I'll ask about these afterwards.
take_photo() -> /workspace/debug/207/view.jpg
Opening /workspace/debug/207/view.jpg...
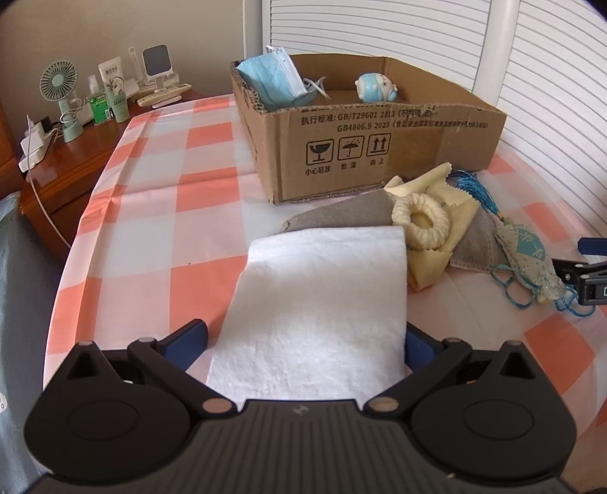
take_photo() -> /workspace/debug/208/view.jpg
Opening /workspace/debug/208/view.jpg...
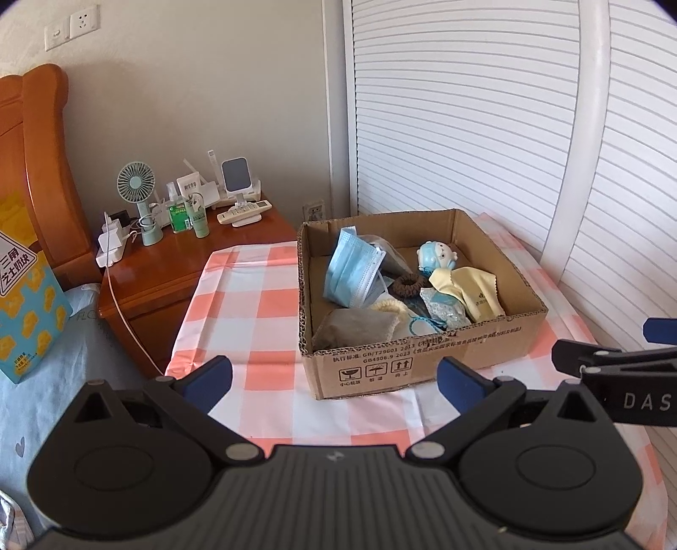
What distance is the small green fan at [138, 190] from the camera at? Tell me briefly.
The small green fan at [138, 190] sits about 63.3 cm away.

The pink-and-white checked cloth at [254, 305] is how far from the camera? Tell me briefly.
That's 42.5 cm.

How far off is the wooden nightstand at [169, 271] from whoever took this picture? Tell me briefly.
It's 60.2 cm away.

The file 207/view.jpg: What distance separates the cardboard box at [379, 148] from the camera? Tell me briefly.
20.0 cm from the camera.

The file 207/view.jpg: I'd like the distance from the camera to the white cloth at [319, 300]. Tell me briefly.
It's 13.9 cm away.

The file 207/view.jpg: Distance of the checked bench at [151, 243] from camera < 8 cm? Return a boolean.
False

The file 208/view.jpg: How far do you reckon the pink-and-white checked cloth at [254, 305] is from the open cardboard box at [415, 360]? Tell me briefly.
That's roughly 23.8 cm.

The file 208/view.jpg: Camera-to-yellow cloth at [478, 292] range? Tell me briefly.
The yellow cloth at [478, 292] sits about 37.0 cm away.

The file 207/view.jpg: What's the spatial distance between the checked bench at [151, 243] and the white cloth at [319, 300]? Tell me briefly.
Approximately 13.5 cm.

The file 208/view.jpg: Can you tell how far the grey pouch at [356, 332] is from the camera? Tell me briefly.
The depth is 31.8 cm.

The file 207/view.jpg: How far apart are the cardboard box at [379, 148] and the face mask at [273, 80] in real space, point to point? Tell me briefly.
Approximately 14.7 cm.

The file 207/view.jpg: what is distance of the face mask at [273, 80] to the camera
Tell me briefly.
Looks like 25.7 cm.

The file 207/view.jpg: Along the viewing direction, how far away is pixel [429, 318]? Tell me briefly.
I'd say 15.5 cm.

